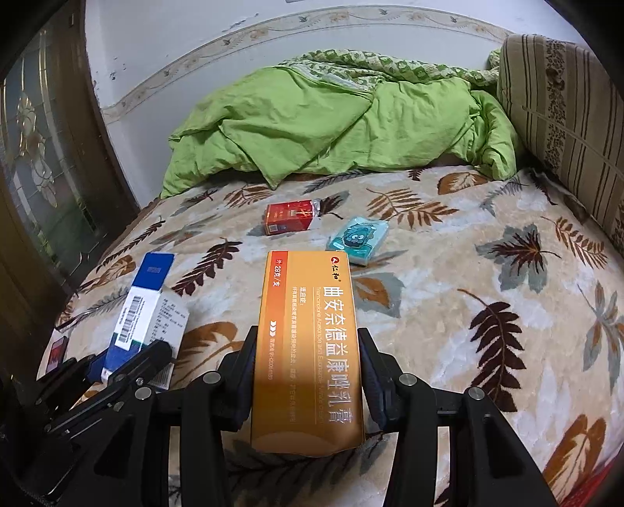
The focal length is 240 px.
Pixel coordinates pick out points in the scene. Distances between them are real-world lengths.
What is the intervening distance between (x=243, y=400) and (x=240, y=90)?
69.3 centimetres

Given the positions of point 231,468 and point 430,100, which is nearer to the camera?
point 231,468

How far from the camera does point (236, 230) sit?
15.61 inches

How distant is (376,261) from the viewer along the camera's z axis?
0.28m

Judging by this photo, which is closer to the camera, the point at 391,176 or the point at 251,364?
the point at 251,364

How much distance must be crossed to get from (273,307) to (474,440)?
0.315ft

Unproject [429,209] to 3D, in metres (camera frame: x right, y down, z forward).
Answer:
(0.197, -0.096, 0.343)

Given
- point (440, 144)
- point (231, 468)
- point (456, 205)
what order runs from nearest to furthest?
point (231, 468) → point (456, 205) → point (440, 144)

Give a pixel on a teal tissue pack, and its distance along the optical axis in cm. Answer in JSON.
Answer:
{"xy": [357, 236], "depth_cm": 29.4}

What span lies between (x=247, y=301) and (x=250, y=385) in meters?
0.19

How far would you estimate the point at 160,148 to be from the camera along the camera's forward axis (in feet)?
2.74

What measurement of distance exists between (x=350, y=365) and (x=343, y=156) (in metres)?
0.54

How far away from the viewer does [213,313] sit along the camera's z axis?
0.26m

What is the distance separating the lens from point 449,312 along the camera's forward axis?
0.20 meters

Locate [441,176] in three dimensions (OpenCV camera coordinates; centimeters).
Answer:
(29.6, -20.5, 44.2)

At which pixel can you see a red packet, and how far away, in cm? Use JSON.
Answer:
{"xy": [291, 217], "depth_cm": 36.0}

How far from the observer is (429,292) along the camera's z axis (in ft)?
0.73

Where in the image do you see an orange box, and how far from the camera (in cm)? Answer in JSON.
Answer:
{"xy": [310, 347], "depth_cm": 9.6}

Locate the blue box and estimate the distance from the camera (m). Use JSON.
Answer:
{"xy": [148, 312], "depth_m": 0.135}

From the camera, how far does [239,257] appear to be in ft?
1.12

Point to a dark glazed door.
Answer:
(35, 164)

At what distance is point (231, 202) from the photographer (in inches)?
19.73
